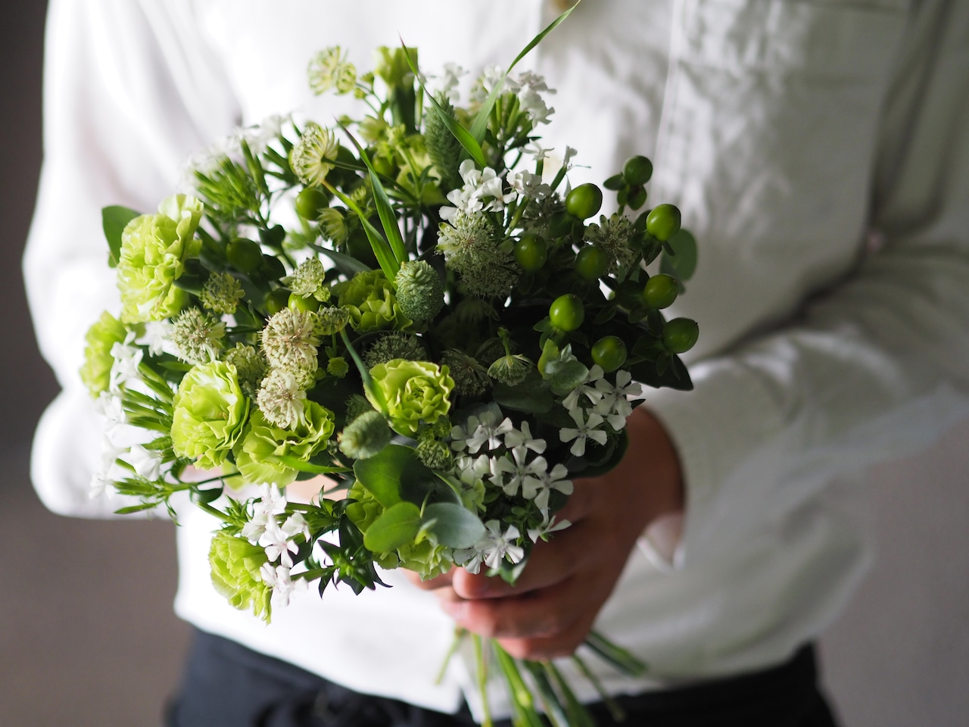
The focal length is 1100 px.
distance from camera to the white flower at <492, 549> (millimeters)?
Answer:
The distance between the lens and the white flower at <492, 549> is 421 millimetres.
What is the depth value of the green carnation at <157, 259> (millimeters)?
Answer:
From the viewpoint of this photo, the green carnation at <157, 259> is 429 millimetres away.
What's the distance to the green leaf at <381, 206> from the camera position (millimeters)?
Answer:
The camera sees the green leaf at <381, 206> at a depth of 417 millimetres.
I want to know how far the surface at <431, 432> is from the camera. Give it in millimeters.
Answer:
Measured from the camera, the surface at <431, 432> is 409 millimetres away.
